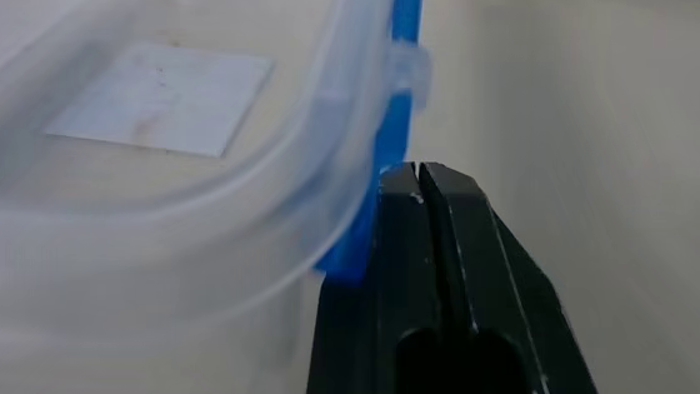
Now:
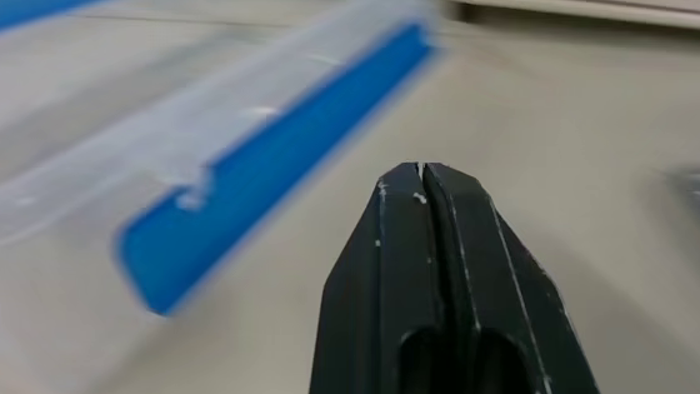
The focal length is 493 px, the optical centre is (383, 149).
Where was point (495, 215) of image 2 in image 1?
on the gripper
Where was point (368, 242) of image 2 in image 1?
on the gripper
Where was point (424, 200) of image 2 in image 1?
on the gripper
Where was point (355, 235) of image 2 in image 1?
on the gripper
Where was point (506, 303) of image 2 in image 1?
on the gripper
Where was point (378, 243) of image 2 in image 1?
on the gripper
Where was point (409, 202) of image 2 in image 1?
on the gripper
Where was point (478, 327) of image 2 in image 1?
on the gripper
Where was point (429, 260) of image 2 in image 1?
on the gripper
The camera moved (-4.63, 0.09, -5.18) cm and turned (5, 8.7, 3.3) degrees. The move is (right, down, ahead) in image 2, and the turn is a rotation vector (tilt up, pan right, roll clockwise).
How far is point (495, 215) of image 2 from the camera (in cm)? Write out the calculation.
Match in image 1: it moves with the camera, so can't triangulate
Depth: about 7.3 cm
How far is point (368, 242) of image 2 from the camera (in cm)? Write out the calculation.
Match in image 1: it moves with the camera, so can't triangulate
Depth: about 6.9 cm
